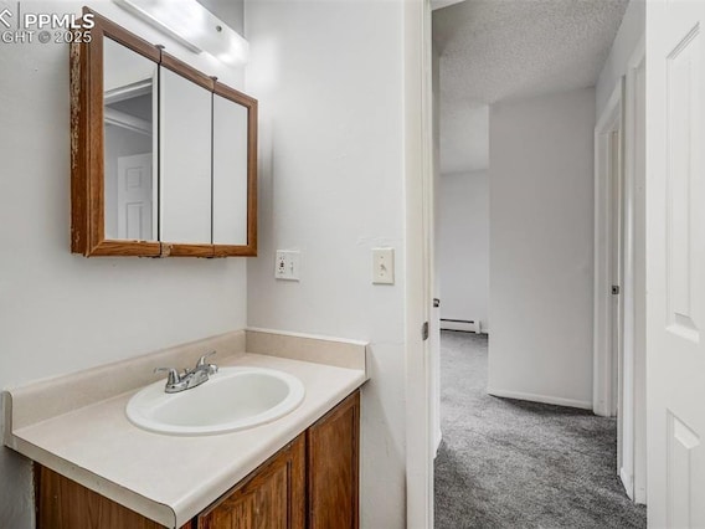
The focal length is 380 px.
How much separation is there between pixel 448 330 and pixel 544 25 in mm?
4525

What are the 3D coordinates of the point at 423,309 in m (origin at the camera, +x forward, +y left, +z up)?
(1.31, -0.24, -0.15)

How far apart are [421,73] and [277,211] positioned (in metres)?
0.70

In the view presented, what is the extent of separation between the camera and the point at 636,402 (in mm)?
1874

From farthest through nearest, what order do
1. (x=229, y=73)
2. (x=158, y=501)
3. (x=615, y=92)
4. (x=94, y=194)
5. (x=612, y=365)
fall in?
1. (x=612, y=365)
2. (x=615, y=92)
3. (x=229, y=73)
4. (x=94, y=194)
5. (x=158, y=501)

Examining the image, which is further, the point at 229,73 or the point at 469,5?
the point at 469,5

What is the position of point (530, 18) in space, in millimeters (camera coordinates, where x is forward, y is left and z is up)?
(2070, -935, 1299)

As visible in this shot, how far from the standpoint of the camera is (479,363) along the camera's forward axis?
4.18 meters

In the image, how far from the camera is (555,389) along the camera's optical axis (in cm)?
300

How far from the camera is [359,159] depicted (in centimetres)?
134

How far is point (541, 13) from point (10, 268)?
2490mm

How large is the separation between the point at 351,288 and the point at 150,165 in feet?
2.44

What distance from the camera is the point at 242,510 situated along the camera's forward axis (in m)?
0.78

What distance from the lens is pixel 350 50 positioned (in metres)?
1.36

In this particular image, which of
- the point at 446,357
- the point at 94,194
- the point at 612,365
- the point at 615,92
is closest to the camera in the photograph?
the point at 94,194

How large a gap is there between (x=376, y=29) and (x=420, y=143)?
43 centimetres

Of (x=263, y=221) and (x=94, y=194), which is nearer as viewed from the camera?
(x=94, y=194)

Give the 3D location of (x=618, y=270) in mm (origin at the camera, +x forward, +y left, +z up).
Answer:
(2128, -1425, -30)

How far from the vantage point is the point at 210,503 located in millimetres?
696

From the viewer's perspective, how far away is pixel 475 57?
246 centimetres

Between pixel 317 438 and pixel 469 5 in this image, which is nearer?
pixel 317 438

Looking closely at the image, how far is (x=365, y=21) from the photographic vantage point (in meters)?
1.33

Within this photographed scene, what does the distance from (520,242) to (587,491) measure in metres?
1.75
